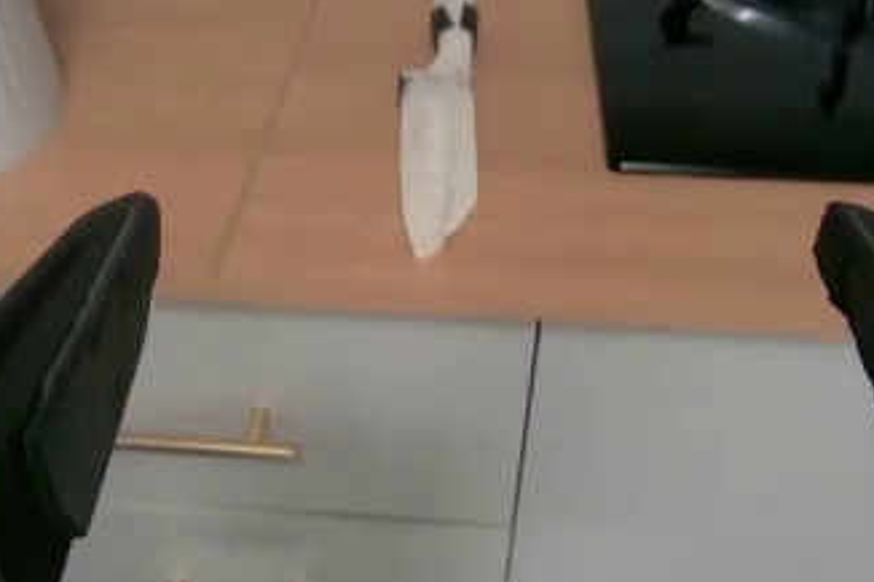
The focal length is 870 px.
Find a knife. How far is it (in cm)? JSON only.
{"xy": [435, 140], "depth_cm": 47.0}
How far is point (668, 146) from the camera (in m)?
0.49
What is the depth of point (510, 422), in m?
0.49
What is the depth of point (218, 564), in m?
0.65
